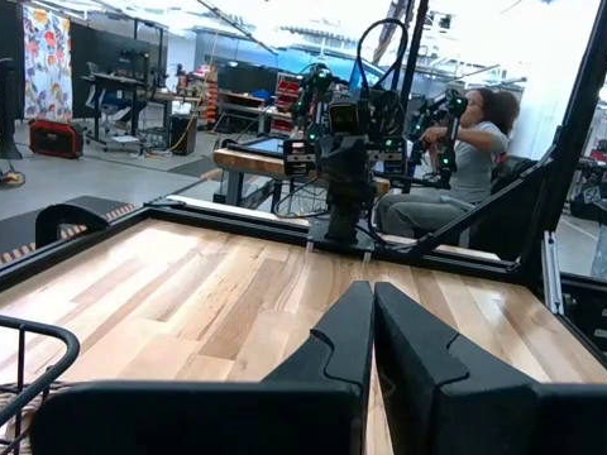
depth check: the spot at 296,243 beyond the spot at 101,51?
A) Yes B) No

B)

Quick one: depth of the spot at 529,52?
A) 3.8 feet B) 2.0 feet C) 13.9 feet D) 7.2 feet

C)

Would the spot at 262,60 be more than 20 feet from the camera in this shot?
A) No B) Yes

A)

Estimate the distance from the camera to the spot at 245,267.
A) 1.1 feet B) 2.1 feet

B)

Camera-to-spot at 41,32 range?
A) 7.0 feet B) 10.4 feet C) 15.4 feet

C)

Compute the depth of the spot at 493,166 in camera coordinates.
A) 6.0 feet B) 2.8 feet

A)

